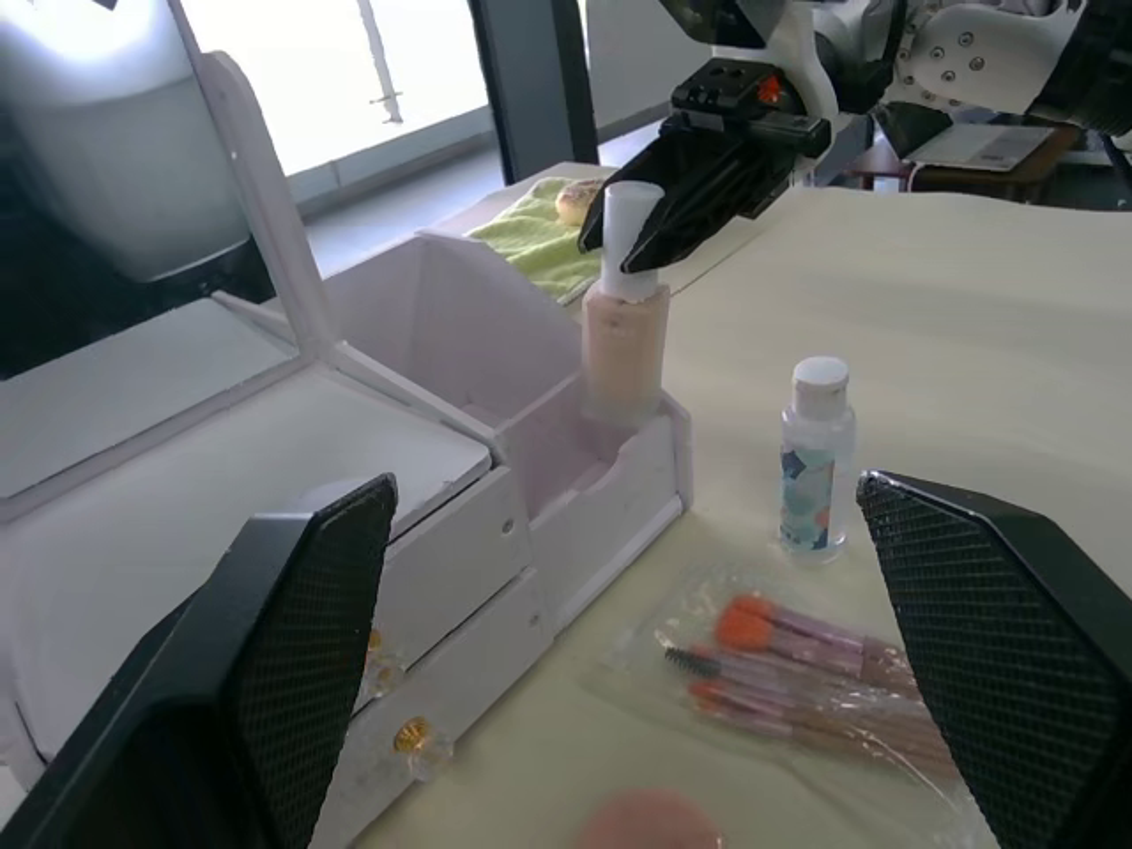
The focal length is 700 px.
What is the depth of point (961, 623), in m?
0.077
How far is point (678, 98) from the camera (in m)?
0.298
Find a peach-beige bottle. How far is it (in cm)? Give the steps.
Position in the image: (627, 305)
Edges: (615, 423), (638, 183)
Size in pixels = √((638 - 615)² + (423 - 183)²) = 241 px
Physical size ≈ 11.4 cm
Distance = focal length × physical size / size in pixels = 700 × 11.4 / 241 = 33.1 cm
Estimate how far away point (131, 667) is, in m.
0.060
